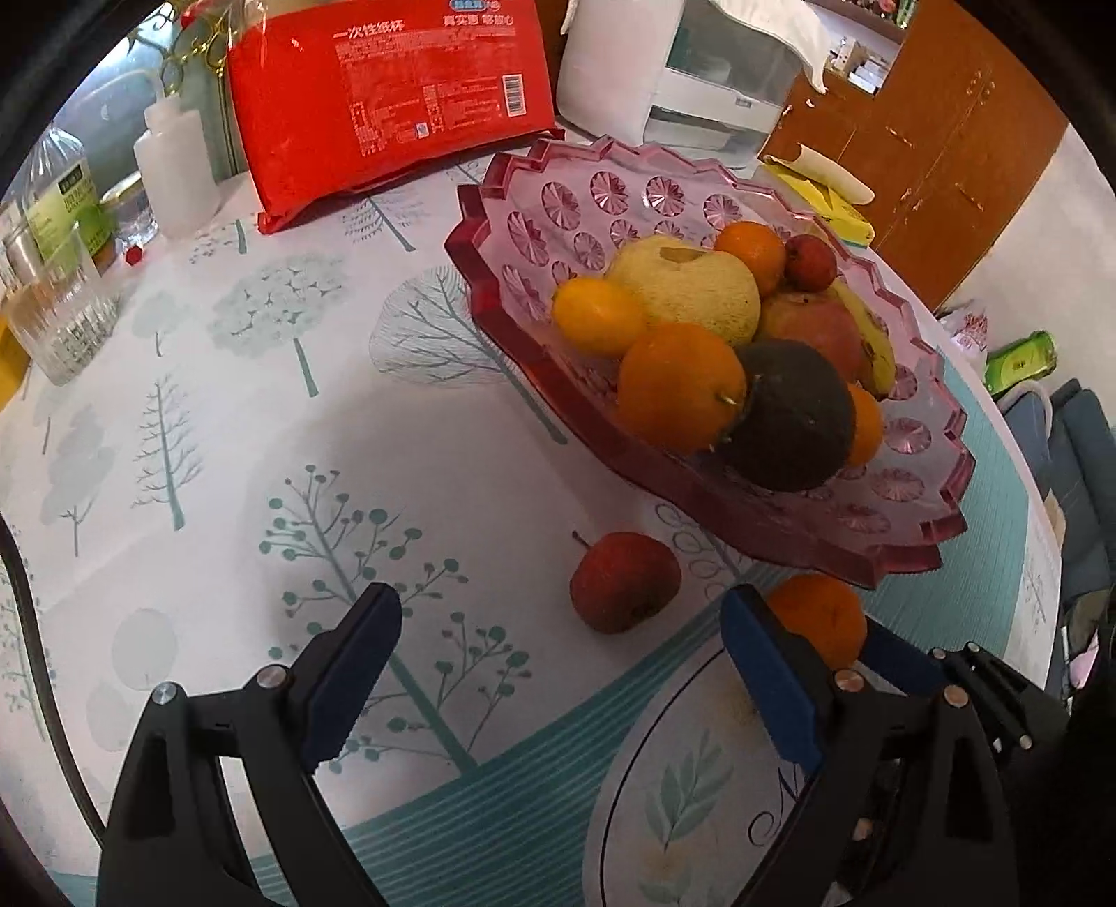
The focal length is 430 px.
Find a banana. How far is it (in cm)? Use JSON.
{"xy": [877, 376], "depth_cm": 18.0}
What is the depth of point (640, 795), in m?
0.12
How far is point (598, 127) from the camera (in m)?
0.34
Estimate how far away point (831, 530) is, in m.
0.12
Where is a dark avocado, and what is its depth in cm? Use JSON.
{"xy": [792, 436], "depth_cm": 12.3}
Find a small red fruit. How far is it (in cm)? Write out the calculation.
Pixel: (629, 574)
Edge pixels: (578, 615), (667, 546)
Span in pixels = √((667 − 578)² + (615 − 546)²) = 113 px
Actual span ≈ 3.6 cm
Depth = focal length × actual span / span in pixels = 430 × 3.6 / 113 = 13.7 cm
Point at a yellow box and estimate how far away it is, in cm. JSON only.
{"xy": [846, 222], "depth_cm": 32.0}
